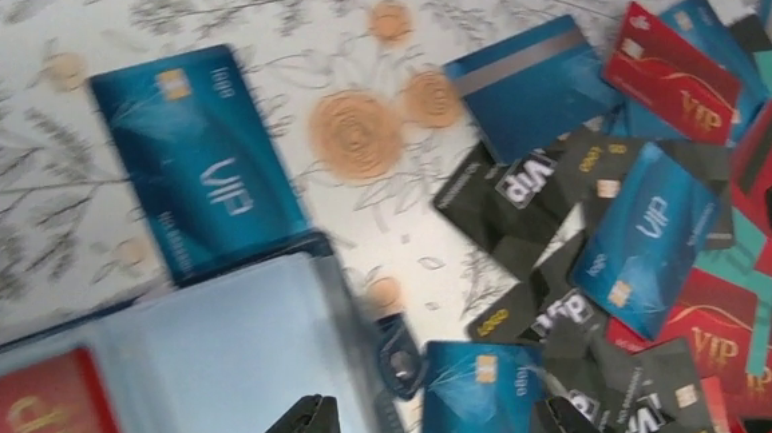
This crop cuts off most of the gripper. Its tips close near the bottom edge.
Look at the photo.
For the fingertips, which is closer: the red VIP card at pixel 658,70 or the blue card at pixel 642,247?
the blue card
